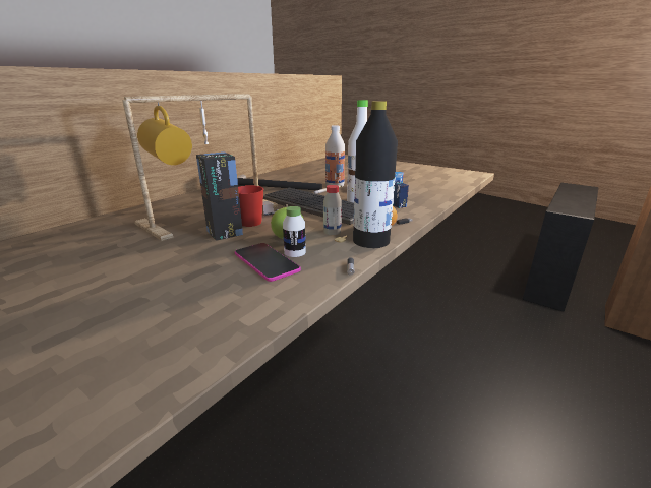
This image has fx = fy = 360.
How far does the camera sit from the bottle located at x=335, y=159 (cm)?
125.6 cm
What is the distance between the bottle located at x=335, y=159 and the mug located at x=164, y=139, measured point to point (cm)?
59.8 cm
Check whether the mug located at x=164, y=139 lies at a greater depth than the surface at x=466, y=435. Return a boolean.
false
Is the surface at x=253, y=265 less than 50 cm from the camera? Return a boolean.
false
Which of the surface at x=251, y=236 and the surface at x=383, y=329 is at the front, depth-wise?
the surface at x=251, y=236
What's the camera's distance to the surface at x=228, y=177 (cm)?
81.9 cm
